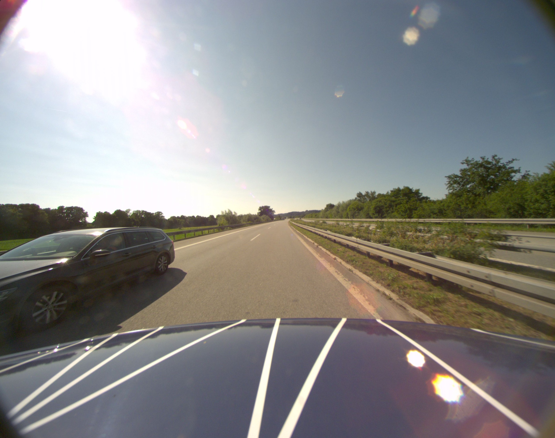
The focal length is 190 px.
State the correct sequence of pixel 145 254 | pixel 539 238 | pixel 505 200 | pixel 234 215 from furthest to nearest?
pixel 234 215, pixel 505 200, pixel 539 238, pixel 145 254

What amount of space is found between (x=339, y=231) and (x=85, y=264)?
407 inches

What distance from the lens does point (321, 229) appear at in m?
13.8

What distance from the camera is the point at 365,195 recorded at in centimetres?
7845

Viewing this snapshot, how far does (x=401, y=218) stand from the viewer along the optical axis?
98.2 feet

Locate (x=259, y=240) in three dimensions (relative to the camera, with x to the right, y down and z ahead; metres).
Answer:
(-1.45, 1.52, 15.13)

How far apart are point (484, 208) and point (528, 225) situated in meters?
7.28

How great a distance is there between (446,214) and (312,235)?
58.4ft

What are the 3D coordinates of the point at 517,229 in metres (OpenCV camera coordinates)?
(16.08, 0.54, 13.10)

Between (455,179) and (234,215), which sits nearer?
(455,179)

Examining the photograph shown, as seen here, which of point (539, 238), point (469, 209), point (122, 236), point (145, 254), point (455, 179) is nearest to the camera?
point (122, 236)

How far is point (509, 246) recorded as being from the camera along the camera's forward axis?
3.77 metres

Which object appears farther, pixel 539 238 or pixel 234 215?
pixel 234 215

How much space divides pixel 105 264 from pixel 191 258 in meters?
4.88

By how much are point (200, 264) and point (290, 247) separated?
16.7 ft

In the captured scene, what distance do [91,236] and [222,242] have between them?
32.9 feet

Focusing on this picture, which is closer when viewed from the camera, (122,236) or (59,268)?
(59,268)

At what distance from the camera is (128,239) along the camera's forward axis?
474 cm

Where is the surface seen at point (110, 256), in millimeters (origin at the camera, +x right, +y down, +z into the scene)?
(-3836, 796, 4452)

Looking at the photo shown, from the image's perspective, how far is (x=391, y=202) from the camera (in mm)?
37300

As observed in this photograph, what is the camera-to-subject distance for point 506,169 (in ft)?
98.5

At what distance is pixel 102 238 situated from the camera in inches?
174

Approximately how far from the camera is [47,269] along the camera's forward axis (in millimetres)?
3350
